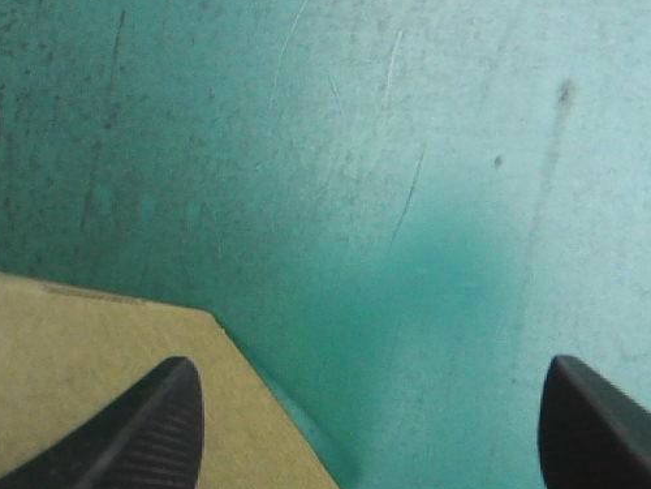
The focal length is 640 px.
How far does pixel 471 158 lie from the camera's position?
26.5 centimetres

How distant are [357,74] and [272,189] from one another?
2.41 inches

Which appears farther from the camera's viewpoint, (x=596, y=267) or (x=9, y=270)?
(x=9, y=270)

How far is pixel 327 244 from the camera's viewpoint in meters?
0.279

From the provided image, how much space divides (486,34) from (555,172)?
6.3cm

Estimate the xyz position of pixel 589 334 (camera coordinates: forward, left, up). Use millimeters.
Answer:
(260, -108, -37)

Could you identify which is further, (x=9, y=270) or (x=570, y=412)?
(x=9, y=270)

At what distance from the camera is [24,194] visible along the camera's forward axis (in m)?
0.305

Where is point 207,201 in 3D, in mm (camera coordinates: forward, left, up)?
(289, 52, 19)

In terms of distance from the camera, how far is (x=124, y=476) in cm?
9.0

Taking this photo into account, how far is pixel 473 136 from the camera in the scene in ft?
0.866

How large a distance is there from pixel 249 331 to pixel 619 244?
161 mm

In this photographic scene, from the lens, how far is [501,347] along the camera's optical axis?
0.878ft

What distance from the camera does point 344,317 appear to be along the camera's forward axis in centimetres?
28.0

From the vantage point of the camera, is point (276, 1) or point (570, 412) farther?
point (276, 1)

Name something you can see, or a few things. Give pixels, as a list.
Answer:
- board [74, 355]

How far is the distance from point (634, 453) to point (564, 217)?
0.617ft

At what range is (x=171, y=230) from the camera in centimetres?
29.3
